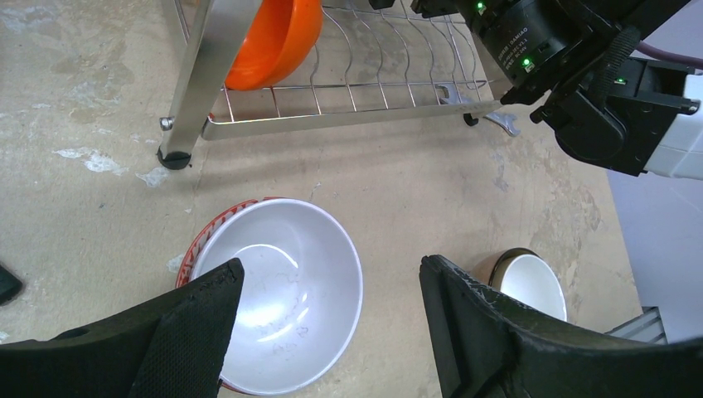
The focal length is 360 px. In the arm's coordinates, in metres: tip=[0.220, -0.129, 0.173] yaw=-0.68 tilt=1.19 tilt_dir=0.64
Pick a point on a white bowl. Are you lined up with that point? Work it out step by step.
White bowl: pixel (298, 311)
Where the gripper would land if lowered vertically: (255, 279)
Gap right in the image ≈ 0.033 m
Gap up in the image ≈ -0.021 m
Image right, in the arm's axes = (cos(yaw), sin(yaw)) = (cos(-0.68), sin(-0.68)) = (0.778, -0.629)
Image up, in the arm's axes = (-sin(yaw), cos(yaw)) = (0.629, 0.778)
Move = gap right × image right + gap up × image up = 0.033 × (0.778, -0.629) + (-0.021) × (0.629, 0.778) = (0.012, -0.037) m
New position = tip + move = (0.220, -0.129) + (0.012, -0.037) = (0.232, -0.166) m
Length of the move = √(0.012² + (-0.037)²) = 0.039 m
Lined up (within 0.02 m)? 0.039 ≥ 0.02, so no
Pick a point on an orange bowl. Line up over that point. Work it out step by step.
Orange bowl: pixel (286, 25)
Where the gripper would land if lowered vertically: (255, 279)
Gap right in the image ≈ -0.012 m (as if seen from straight overhead; perspective puts the point's pixel right of the landing spot)
Gap up in the image ≈ 0.158 m
Image right, in the arm's axes = (cos(yaw), sin(yaw)) = (cos(-0.68), sin(-0.68)) = (0.778, -0.629)
Image up, in the arm's axes = (-sin(yaw), cos(yaw)) = (0.629, 0.778)
Move = gap right × image right + gap up × image up = -0.012 × (0.778, -0.629) + 0.158 × (0.629, 0.778) = (0.090, 0.130) m
New position = tip + move = (0.220, -0.129) + (0.090, 0.130) = (0.310, 0.001) m
Length of the move = √(0.090² + 0.130²) = 0.158 m
Already lined up (within 0.02 m)? 0.158 ≥ 0.02, so no
